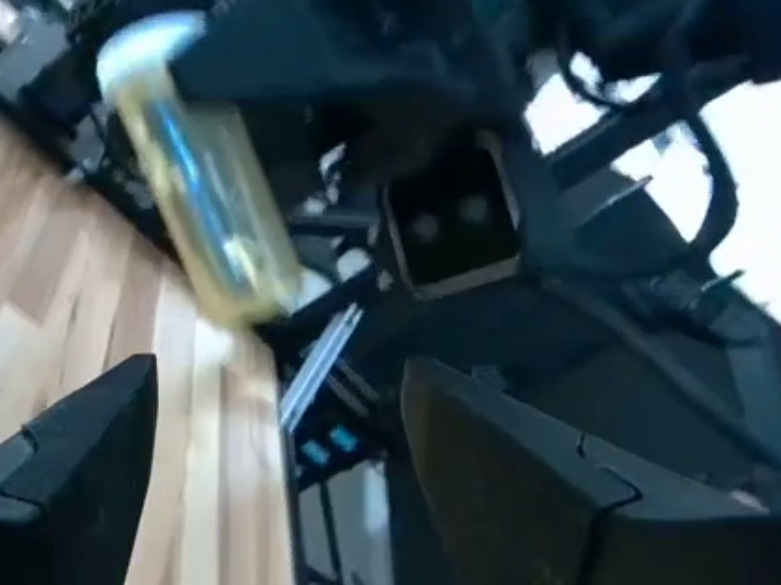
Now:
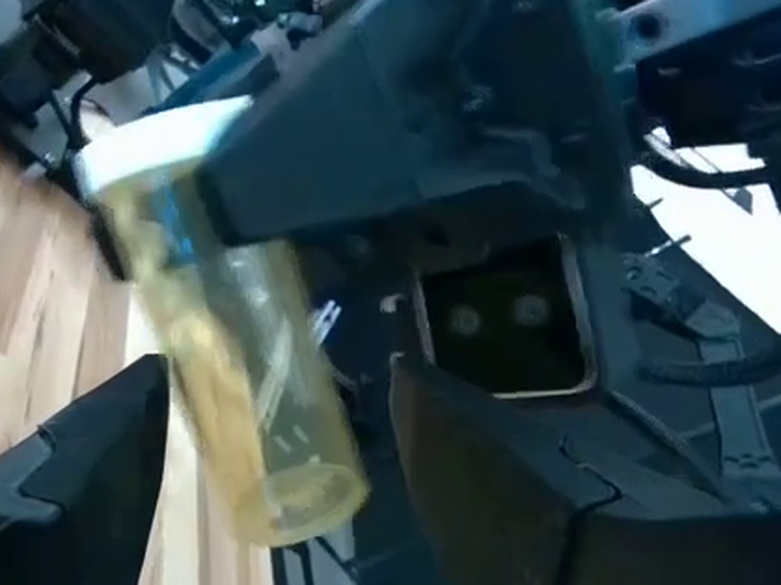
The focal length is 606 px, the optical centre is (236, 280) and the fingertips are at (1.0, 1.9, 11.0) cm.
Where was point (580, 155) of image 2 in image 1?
[465, 56]
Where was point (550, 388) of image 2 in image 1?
[492, 262]
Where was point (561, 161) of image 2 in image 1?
[450, 60]
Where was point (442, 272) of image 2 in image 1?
[400, 181]
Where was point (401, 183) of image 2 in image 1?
[323, 75]
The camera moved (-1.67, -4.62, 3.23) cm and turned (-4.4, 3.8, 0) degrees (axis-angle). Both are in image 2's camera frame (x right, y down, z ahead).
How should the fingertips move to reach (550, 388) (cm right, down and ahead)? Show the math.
Match in image 1: (492, 262)
Lens distortion: small
Without the rotation = (492, 262) rotated by (4.4, -3.8, 0) degrees = (447, 216)
Parallax in y = 216 - 388 = -172 px
Pixels from centre = 216 - 280 = -64 px
Depth = (focal length × move down - pixels from centre × move ahead) / parallax = (606 × (-4.62) - (-64) × 3.23) / (-172) = (-2799.72 - (-206.72)) / (-172) = -2593 / (-172) = 15.1 cm
Right of the camera = (x - centre x) × depth / focal length = (550 - 236) × 15.1 / 606 = 7.8 cm
Down from the camera = (y - centre y) × depth / focal length = (388 - 280) × 15.1 / 606 = 2.7 cm
From the fingertips = (right, down, depth) - fingertips = (7.8, 2.7, 15.1) - (1.0, 1.9, 11.0) = (6.8, 0.8, 4.1) cm
Between the fingers? no
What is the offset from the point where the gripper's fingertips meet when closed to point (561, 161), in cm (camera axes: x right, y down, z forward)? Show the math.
Match in image 1: (450, 60)
Lens distortion: small
Without the rotation = (450, 60) rotated by (4.4, -3.8, 0) degrees = (412, 11)
Parallax in y = 11 - 161 = -150 px
Pixels from centre = 11 - 280 = -269 px
Depth = (focal length × move down - pixels from centre × move ahead) / parallax = (606 × (-4.62) - (-269) × 3.23) / (-150) = (-2799.72 - (-868.87)) / (-150) = -1930.85 / (-150) = 12.9 cm
Right of the camera = (x - centre x) × depth / focal length = (561 - 236) × 12.9 / 606 = 6.9 cm
Down from the camera = (y - centre y) × depth / focal length = (161 - 280) × 12.9 / 606 = -2.5 cm
From the fingertips = (right, down, depth) - fingertips = (6.9, -2.5, 12.9) - (1.0, 1.9, 11.0) = (5.9, -4.4, 1.9) cm
Between the fingers? no
